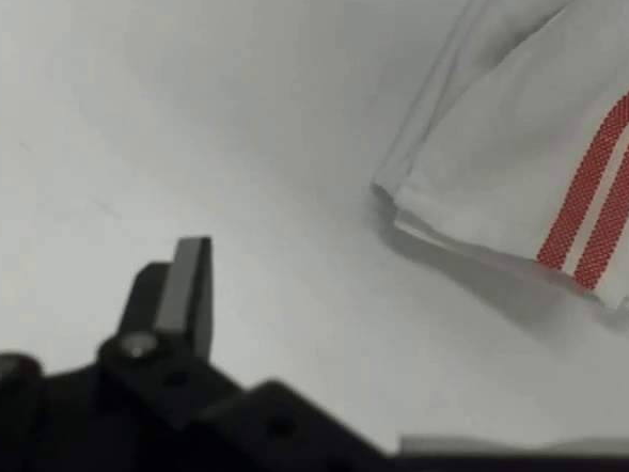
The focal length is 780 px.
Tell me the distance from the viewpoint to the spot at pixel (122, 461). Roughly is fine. about 4in
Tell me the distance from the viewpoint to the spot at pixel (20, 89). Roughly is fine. about 14in
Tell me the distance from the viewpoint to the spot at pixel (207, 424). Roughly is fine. about 4in
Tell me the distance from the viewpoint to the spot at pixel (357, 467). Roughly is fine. about 3in
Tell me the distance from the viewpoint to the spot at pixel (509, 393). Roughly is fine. about 15in
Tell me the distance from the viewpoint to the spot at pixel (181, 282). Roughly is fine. about 5in
